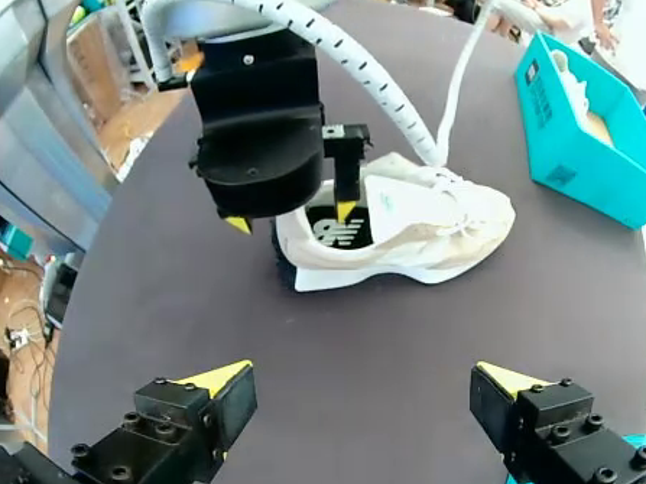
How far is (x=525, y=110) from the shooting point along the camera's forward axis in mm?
464

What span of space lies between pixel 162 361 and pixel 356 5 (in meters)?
0.917

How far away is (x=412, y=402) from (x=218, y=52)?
35.0cm

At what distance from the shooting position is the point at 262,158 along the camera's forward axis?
0.471ft

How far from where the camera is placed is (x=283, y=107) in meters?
0.155

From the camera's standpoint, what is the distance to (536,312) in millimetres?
321

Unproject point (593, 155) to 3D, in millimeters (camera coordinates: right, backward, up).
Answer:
(389, -302, 138)

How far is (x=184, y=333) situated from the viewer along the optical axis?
324 mm

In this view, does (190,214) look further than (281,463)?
Yes

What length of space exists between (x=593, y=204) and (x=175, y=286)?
67.4 centimetres

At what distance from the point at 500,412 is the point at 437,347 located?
257mm

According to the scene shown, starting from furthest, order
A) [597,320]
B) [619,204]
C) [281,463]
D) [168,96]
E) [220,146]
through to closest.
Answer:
[168,96], [619,204], [597,320], [281,463], [220,146]

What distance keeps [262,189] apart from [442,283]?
0.275 m

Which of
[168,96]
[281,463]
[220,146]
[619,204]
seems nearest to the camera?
[220,146]

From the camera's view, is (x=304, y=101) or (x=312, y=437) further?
(x=312, y=437)

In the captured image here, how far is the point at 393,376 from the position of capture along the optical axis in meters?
0.301

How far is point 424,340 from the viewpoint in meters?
0.316

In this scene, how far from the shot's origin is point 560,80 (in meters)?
0.335

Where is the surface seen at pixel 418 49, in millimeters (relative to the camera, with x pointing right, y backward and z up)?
(195, -556, 433)

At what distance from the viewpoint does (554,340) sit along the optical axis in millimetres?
304

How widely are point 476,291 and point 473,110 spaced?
1.130 feet

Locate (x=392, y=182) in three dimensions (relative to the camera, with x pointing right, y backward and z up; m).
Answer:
(0.068, -0.294, 0.060)

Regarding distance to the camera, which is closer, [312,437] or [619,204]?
[312,437]
